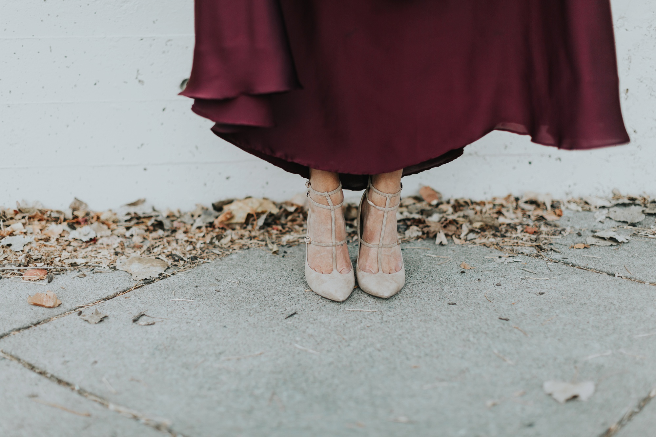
[INFO] width (the beige high heel shoe at (332, 279)): 6.9 centimeters
[INFO] closer one (the beige high heel shoe at (332, 279), the twig at (61, 407)): the twig
[INFO] the twig at (61, 407) long side: 6.7 centimeters
[INFO] straight-line distance the twig at (61, 407) to the beige high heel shoe at (332, 279): 40.6 centimeters
